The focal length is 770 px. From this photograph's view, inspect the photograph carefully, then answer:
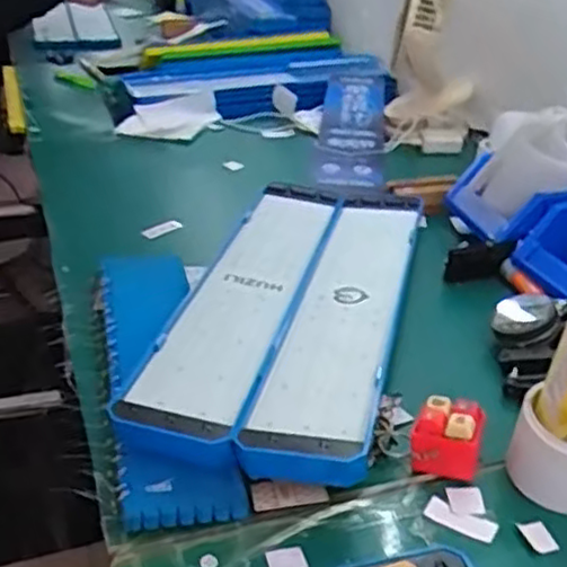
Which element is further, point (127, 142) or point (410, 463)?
point (127, 142)

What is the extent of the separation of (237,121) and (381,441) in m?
0.995

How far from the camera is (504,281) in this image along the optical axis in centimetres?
80.8

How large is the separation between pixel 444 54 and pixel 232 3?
5.279ft

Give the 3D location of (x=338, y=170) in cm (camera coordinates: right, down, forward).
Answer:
(7.4, -15.0, 105.1)

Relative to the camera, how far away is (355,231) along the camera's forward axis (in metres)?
0.854

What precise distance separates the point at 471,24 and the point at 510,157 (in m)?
0.514

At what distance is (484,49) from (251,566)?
1081 mm

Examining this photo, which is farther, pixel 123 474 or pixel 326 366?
pixel 326 366

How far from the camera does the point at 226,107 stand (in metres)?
1.474

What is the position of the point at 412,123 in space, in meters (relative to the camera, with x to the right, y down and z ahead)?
(0.194, -0.241, 1.189)

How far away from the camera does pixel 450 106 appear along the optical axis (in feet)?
3.898

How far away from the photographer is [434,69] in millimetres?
1184

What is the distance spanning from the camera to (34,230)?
2165mm

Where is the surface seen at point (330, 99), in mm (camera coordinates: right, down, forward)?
(84, -325, 1401)

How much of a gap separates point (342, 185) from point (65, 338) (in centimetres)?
46.7

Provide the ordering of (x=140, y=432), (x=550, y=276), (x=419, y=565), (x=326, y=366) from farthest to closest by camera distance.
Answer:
(x=550, y=276), (x=326, y=366), (x=140, y=432), (x=419, y=565)

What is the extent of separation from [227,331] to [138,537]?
199 mm

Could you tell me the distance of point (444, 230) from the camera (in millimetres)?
957

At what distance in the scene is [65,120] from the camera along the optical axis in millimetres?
1584

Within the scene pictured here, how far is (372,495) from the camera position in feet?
1.710

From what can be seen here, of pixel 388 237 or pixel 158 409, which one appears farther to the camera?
pixel 388 237

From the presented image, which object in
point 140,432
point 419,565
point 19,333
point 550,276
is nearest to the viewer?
point 419,565
